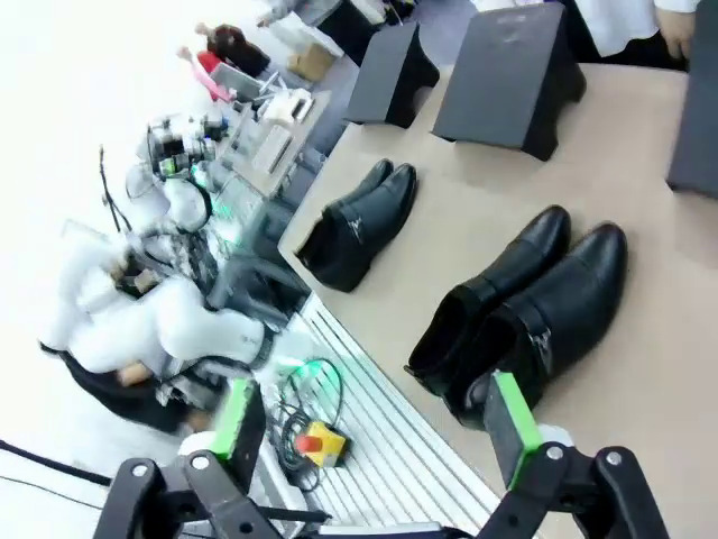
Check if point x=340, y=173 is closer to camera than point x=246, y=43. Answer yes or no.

yes

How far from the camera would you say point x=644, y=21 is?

~17.7 inches

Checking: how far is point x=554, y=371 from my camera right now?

~14.8 inches

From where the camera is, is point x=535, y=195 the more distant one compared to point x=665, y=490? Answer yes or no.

yes

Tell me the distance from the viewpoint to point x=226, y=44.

~159.3 inches

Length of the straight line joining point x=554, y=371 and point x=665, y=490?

~6.9 inches

